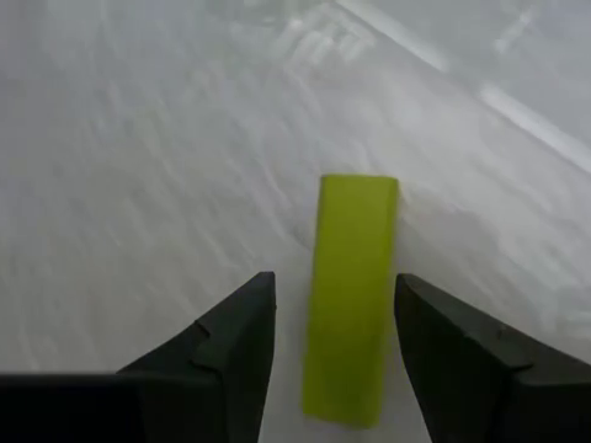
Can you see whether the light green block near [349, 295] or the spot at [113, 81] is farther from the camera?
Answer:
spot at [113, 81]
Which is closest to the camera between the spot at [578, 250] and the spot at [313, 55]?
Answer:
spot at [578, 250]
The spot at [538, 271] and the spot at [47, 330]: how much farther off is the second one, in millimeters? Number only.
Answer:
71
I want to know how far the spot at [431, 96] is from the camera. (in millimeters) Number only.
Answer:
137
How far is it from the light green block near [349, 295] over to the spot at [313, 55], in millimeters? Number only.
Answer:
93
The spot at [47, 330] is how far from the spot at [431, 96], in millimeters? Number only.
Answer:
200
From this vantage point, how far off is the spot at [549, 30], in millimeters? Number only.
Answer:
126
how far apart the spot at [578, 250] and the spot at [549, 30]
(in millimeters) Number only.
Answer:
71
